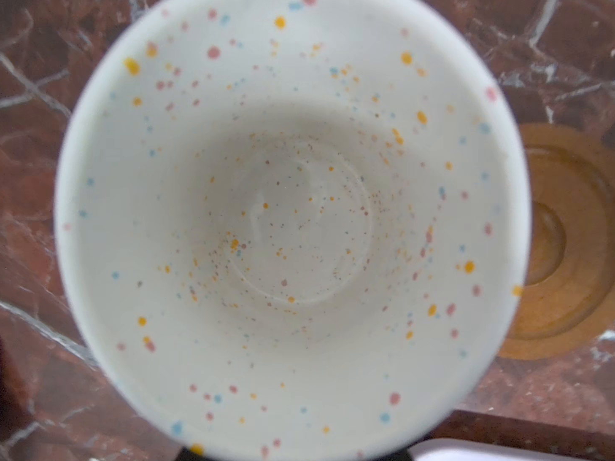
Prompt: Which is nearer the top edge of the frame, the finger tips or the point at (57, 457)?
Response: the finger tips

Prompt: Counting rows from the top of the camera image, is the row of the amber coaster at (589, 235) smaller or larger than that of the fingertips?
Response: smaller

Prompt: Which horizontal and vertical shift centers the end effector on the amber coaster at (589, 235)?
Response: 15.0 centimetres right, 2.5 centimetres up

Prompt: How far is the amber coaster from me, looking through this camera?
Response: 14.2 centimetres

